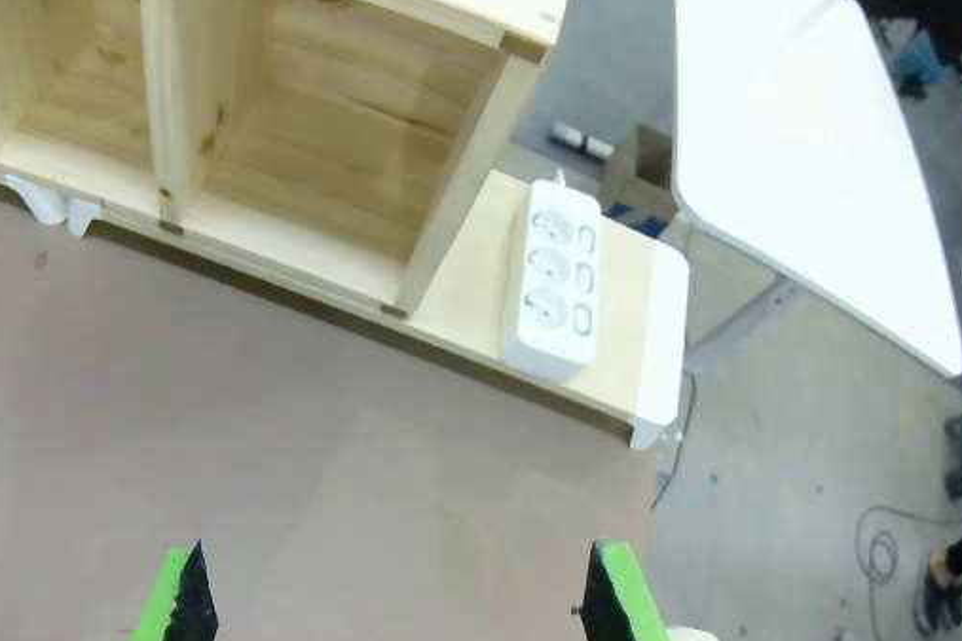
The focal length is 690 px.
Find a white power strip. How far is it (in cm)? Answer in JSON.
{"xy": [549, 323], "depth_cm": 52.3}
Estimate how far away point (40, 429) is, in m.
0.50
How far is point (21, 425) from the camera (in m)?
0.50
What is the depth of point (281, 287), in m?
0.55
